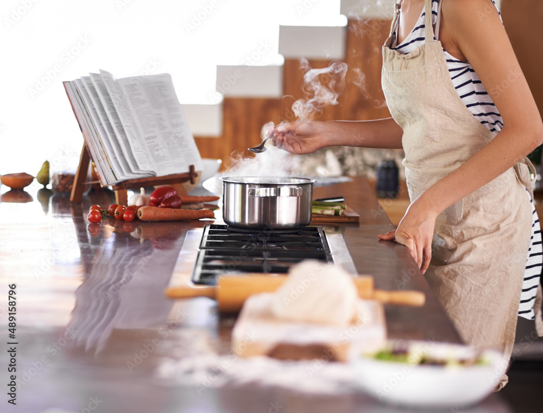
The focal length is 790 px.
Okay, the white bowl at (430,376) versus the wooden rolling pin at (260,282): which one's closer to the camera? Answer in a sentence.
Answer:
The closer one is the white bowl.
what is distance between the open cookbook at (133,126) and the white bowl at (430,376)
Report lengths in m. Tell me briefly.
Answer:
Roughly 1.26 meters.
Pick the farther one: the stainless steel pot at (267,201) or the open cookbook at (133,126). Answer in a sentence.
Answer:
The farther one is the open cookbook.
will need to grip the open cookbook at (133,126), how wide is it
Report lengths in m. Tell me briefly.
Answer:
Maybe 0.43 meters.
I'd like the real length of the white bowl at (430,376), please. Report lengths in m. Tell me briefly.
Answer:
around 0.20 meters
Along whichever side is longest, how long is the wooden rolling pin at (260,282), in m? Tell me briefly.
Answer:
Maybe 0.39 meters.
